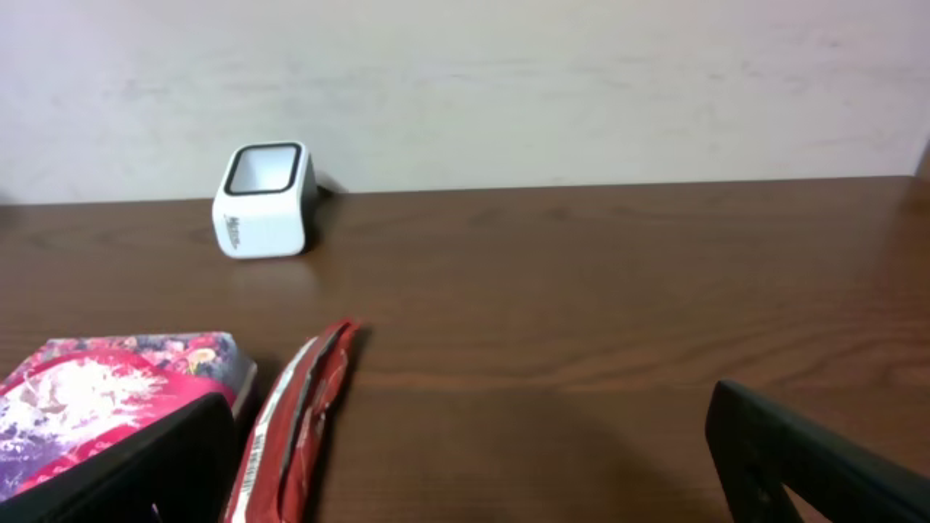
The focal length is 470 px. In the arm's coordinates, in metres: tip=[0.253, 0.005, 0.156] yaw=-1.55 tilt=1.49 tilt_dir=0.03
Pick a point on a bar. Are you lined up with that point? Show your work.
Bar: pixel (298, 422)
Where the gripper would land, going straight down: below the picture
Offset right in the picture: about -0.100 m
Offset up in the picture: about 0.119 m
Picture right, in the arm's axes = (cos(yaw), sin(yaw)) = (cos(-1.55), sin(-1.55)) = (0.021, -1.000)
Picture up, in the arm's axes = (-sin(yaw), cos(yaw)) = (1.000, 0.021)
Move = offset right * picture right + offset up * picture up = -0.100 * (0.021, -1.000) + 0.119 * (1.000, 0.021) = (0.117, 0.102) m
New position = tip + move = (0.253, 0.005) + (0.117, 0.102) = (0.370, 0.107) m
Length of the move = sqrt(0.117^2 + 0.102^2) = 0.155 m
Lined up (within 0.02 m)? 0.155 >= 0.02, so no
